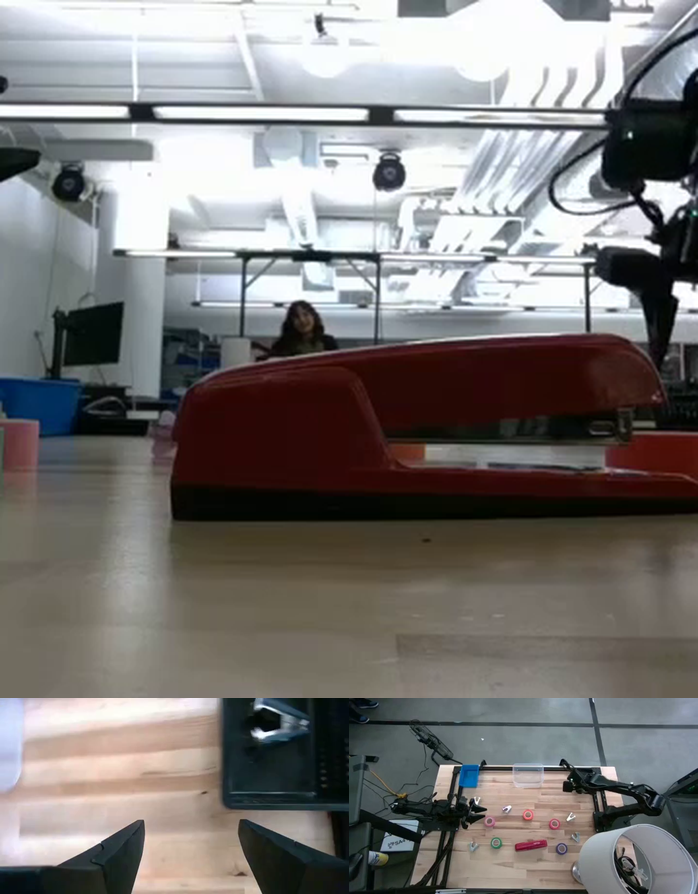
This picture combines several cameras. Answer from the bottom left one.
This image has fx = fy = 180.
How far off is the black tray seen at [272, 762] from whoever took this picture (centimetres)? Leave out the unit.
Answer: 18
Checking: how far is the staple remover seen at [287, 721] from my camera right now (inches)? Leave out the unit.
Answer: 7
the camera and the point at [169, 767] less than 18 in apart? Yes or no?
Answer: yes
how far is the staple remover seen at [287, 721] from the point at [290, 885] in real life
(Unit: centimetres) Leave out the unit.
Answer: 17
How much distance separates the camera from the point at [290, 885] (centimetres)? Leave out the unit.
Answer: 7
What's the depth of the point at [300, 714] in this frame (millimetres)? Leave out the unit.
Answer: 176
